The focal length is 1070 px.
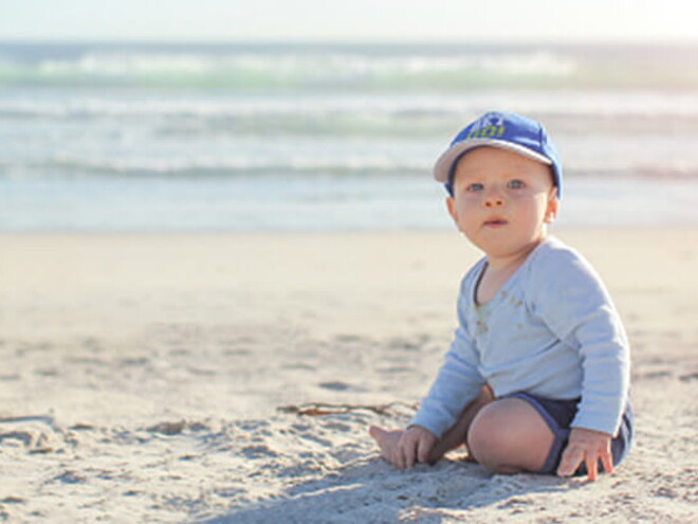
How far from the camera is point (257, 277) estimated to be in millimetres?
7148

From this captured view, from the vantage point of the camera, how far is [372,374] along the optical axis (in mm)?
4766

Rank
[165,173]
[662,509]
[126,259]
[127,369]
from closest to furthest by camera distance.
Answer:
[662,509] → [127,369] → [126,259] → [165,173]

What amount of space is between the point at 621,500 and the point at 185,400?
213 cm

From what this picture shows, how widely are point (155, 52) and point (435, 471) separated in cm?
3722

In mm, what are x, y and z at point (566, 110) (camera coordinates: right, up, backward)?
(4222, 2938, -20719)

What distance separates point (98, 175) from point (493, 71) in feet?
66.3

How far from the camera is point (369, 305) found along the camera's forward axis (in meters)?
6.28

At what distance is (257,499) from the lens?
2.87 meters

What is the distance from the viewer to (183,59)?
32.8 meters

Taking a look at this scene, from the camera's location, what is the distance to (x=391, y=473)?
123 inches

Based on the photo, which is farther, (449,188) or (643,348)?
(643,348)

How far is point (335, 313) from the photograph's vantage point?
6.04 meters

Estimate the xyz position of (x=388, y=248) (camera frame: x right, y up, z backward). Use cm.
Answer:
(31, 11, -825)

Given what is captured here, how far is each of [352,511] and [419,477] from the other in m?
0.37

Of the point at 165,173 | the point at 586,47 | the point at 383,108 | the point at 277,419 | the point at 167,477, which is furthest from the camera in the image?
the point at 586,47

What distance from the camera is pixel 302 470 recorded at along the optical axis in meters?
3.16

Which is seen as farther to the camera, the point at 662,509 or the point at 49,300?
the point at 49,300

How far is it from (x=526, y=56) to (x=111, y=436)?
1428 inches

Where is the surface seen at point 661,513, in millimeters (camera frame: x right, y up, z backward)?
(752, -606, -2566)

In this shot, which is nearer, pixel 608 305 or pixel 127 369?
pixel 608 305

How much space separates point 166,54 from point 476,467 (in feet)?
113

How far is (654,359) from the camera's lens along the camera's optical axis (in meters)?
4.96
